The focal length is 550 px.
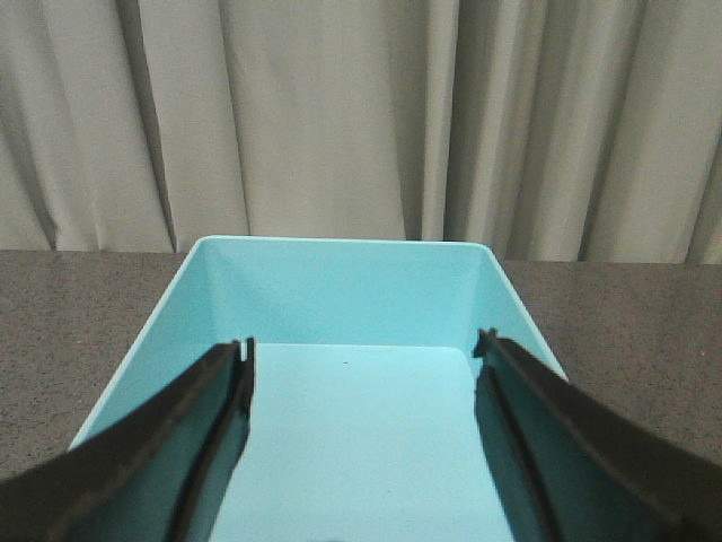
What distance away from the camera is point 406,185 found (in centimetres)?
66.1

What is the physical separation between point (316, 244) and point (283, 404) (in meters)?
0.128

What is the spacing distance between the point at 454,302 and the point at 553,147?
0.286 metres

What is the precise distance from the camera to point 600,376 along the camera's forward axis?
0.477 m

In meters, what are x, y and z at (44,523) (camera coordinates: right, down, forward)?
(-0.033, 0.029, 0.058)

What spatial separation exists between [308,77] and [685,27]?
1.301 feet

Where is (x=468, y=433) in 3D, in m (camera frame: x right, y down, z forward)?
(0.077, 0.135, 0.401)

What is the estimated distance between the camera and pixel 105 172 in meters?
0.606

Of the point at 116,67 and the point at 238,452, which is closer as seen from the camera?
the point at 238,452

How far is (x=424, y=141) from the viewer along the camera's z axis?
63.7cm

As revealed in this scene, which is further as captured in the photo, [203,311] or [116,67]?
[116,67]

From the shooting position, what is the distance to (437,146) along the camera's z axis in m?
0.630

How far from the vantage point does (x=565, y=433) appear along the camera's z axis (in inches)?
3.12

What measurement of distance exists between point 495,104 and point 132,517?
0.613 metres

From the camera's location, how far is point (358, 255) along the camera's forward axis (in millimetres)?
459

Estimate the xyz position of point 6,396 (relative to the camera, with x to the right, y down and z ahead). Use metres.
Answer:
(-0.271, 0.115, 0.425)

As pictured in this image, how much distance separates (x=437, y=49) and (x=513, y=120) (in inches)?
5.25

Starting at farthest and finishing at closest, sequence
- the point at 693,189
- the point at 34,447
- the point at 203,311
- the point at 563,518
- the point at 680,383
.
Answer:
the point at 693,189
the point at 680,383
the point at 203,311
the point at 34,447
the point at 563,518

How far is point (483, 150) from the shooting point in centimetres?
64.7

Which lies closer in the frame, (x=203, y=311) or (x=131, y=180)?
(x=203, y=311)

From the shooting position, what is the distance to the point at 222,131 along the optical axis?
59.6 centimetres

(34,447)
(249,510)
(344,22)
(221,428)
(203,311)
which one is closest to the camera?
(221,428)

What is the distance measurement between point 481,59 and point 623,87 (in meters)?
0.170
